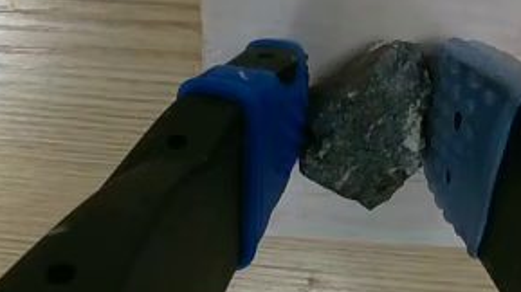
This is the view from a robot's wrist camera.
### Which side of the dark grey mineral do I nudge, right or left, so it ends up farther from the middle of the image?
Left.

### If the photo were rotated a quarter turn clockwise, would the dark grey mineral end up nearer the top or bottom?
Bottom.

